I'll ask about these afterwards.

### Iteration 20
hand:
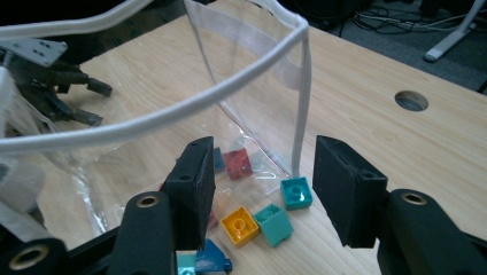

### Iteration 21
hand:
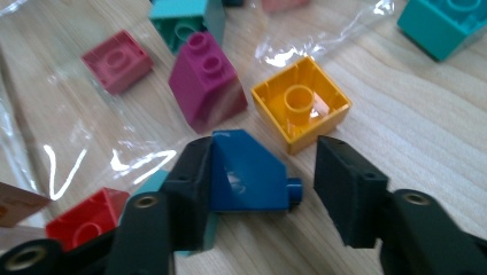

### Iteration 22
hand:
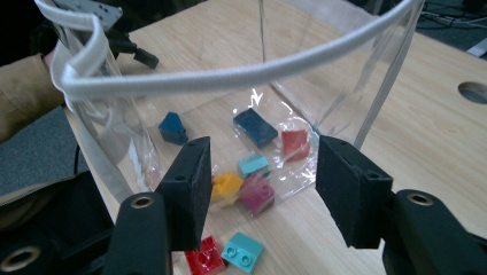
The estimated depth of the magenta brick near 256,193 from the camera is 0.27 m.
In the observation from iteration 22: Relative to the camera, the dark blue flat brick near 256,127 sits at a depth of 0.34 m.
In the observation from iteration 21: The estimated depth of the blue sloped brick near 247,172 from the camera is 0.09 m.
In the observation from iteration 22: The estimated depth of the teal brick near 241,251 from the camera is 0.24 m.
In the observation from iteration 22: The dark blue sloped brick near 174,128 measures 0.03 m across.
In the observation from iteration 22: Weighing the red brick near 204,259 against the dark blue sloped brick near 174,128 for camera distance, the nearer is the red brick.
